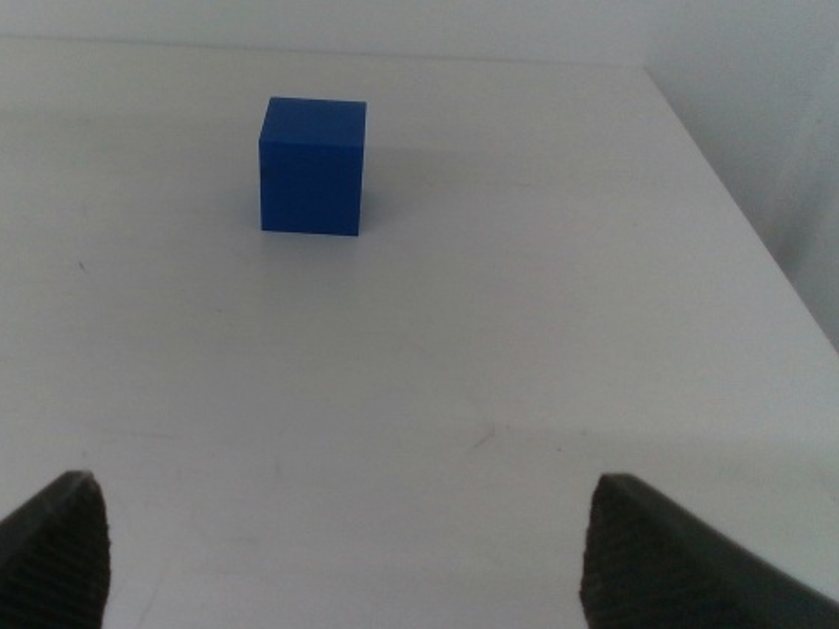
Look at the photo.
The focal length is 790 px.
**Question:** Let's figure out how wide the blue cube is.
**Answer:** 5.1cm

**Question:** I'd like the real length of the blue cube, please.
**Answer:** 7.1cm

